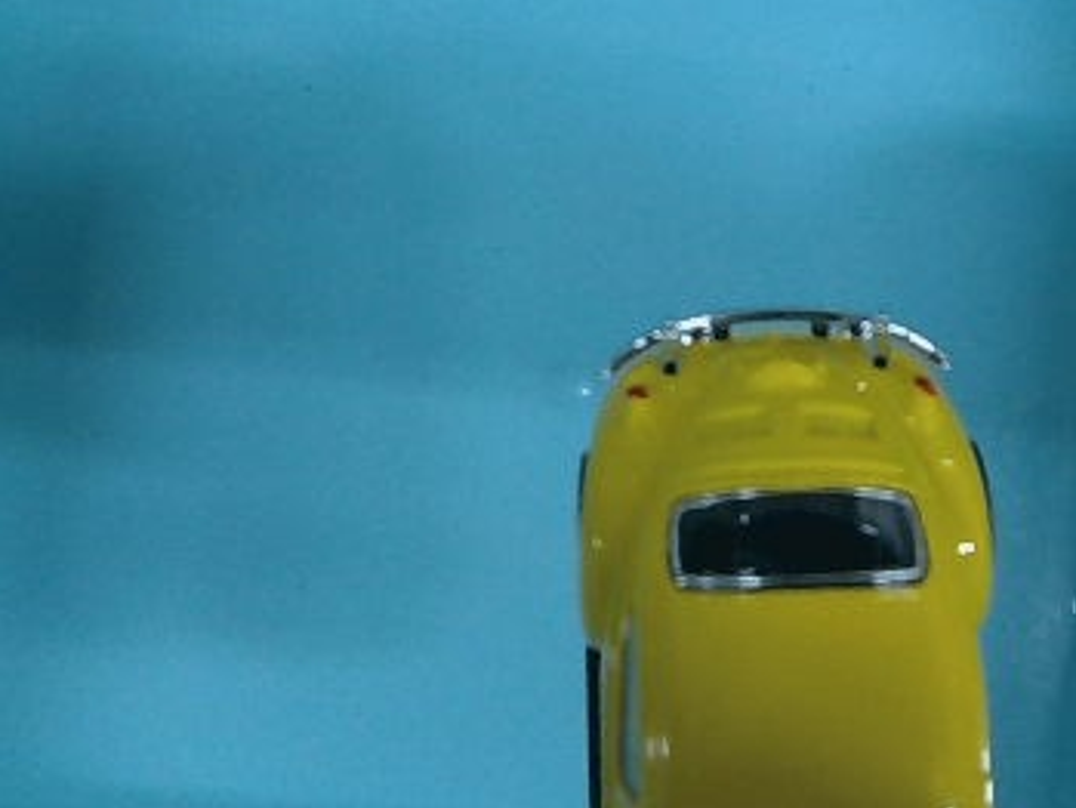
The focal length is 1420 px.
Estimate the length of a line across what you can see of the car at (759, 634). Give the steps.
Physical span ≈ 4.0 cm
Opposite edges: (587, 636), (979, 632)
Apparent span = √((979 - 587)² + (636 - 632)²) = 392 px
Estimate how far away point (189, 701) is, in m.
0.292
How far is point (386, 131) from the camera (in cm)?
29.9
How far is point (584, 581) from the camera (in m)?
0.154
